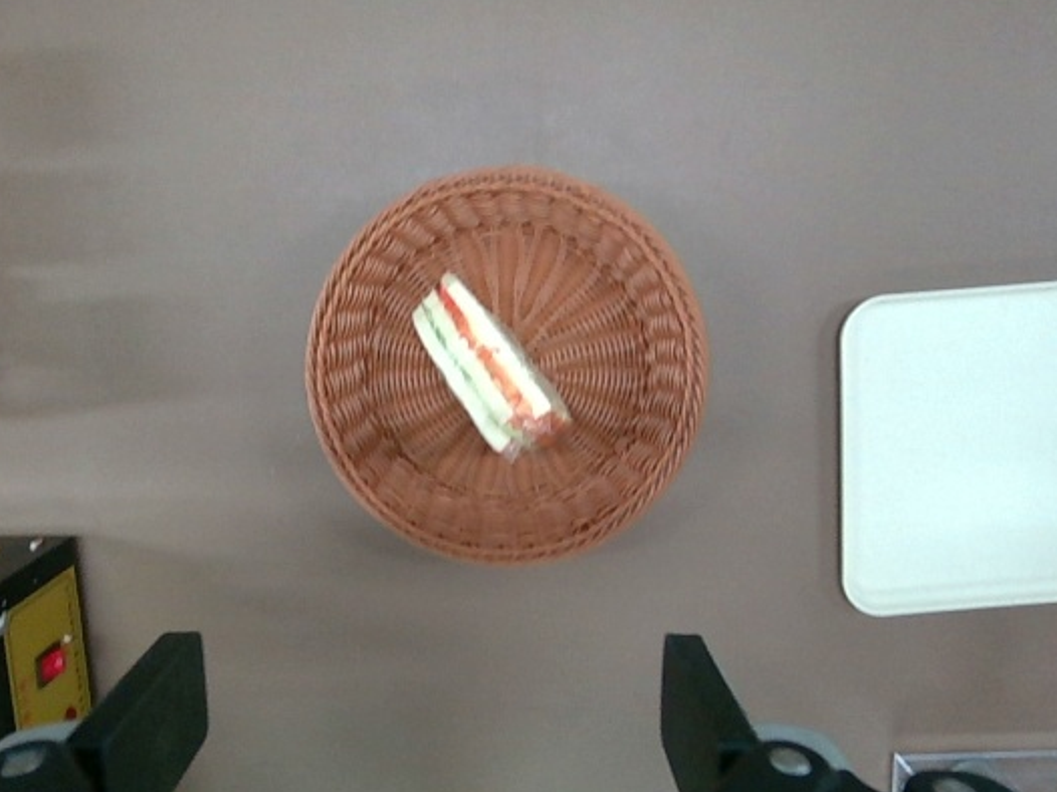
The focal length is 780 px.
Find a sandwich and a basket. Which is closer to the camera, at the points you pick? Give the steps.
Sandwich: pixel (489, 372), depth ≈ 51.1 cm
Basket: pixel (633, 306), depth ≈ 59.5 cm
Comparison: 51.1 < 59.5
Answer: sandwich
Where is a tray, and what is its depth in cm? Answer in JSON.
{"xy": [995, 449], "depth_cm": 63.0}
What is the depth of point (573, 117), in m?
0.592
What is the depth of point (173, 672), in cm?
13.3
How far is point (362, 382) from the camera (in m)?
0.610
